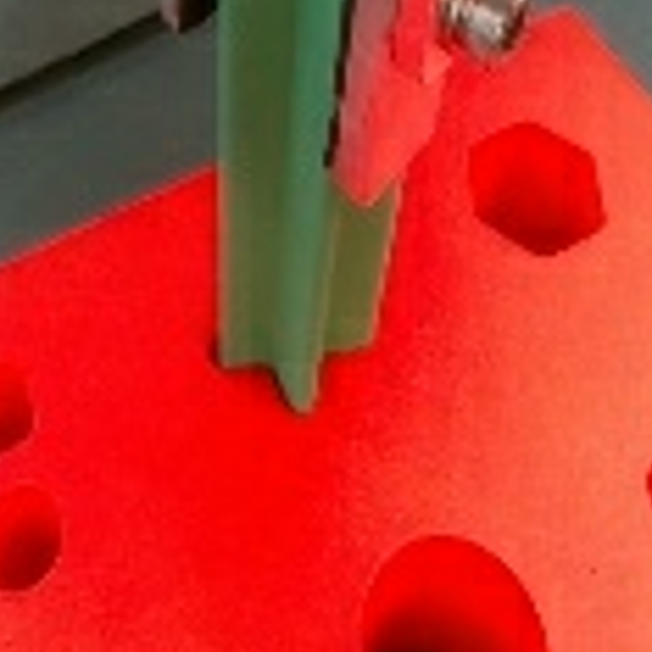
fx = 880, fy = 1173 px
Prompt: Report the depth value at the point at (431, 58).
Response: The camera is 115 mm from the point at (431, 58).

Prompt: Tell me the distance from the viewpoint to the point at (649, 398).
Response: Somewhere near 198 mm.

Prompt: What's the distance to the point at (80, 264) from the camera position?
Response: Looks like 211 mm.

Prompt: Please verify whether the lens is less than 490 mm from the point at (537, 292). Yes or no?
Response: yes

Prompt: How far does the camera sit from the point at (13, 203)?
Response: I'd estimate 283 mm.

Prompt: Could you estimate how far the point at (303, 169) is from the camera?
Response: The camera is 148 mm from the point at (303, 169).

